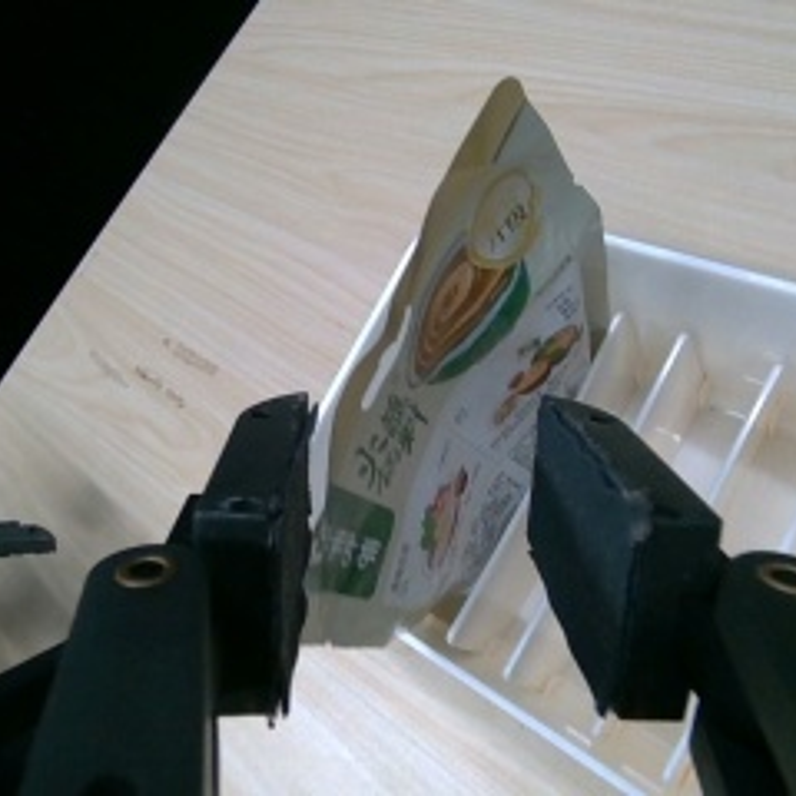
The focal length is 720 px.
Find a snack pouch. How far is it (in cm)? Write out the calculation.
Position in the image: (426, 426)
Endpoints: (326, 640), (570, 173)
Size in pixels = sqrt((570 - 326)^2 + (640 - 173)^2) = 527 px
Actual size ≈ 12.6 cm
Depth = focal length * actual size / size in pixels = 720 * 12.6 / 527 = 17.2 cm
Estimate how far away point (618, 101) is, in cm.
33.6
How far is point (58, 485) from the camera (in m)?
0.428
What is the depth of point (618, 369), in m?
0.256
